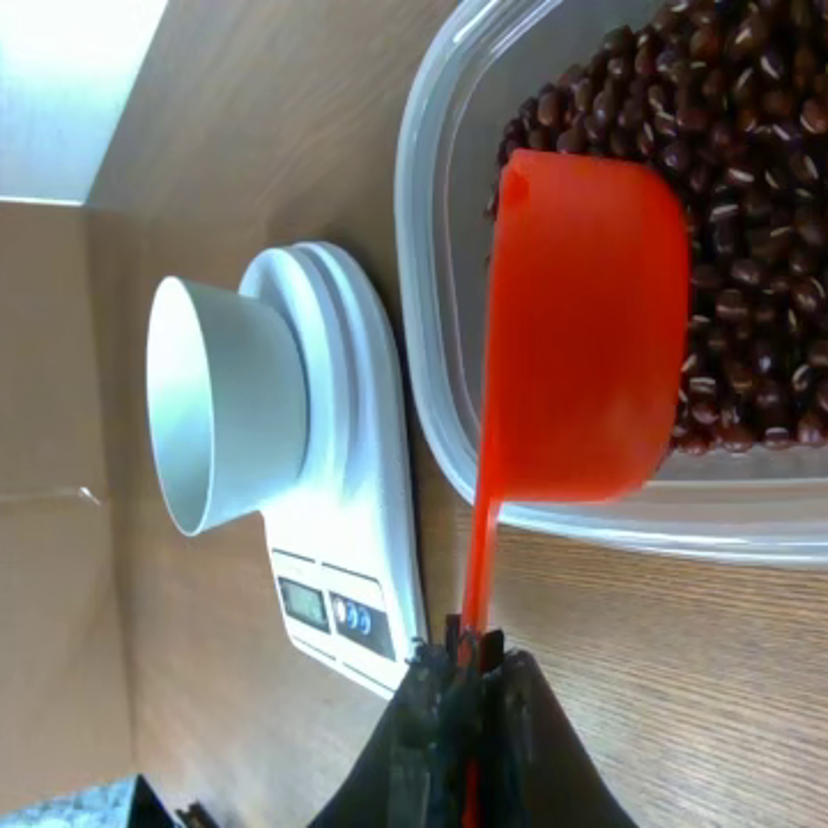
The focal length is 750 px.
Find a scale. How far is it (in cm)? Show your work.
Pixel: (339, 520)
Edge pixels: (311, 242), (356, 679)
Apparent span = sqrt((356 - 311)**2 + (679 - 242)**2) = 439 px
Actual span ~ 21.7 cm
Distance = focal length * actual span / apparent span = 750 * 21.7 / 439 = 37.1 cm
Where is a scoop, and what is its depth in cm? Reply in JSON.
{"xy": [557, 426], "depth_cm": 10.3}
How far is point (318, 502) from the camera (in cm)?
34.6
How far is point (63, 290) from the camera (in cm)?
106.0
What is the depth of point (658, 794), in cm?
23.2
